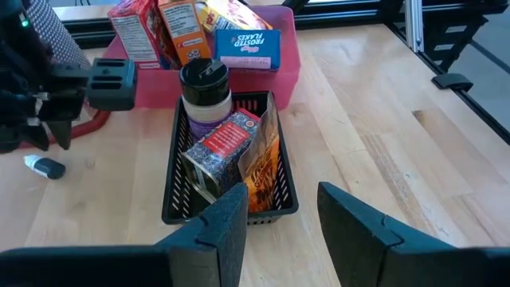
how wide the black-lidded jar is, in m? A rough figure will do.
0.04 m
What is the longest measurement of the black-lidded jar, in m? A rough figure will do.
0.07 m
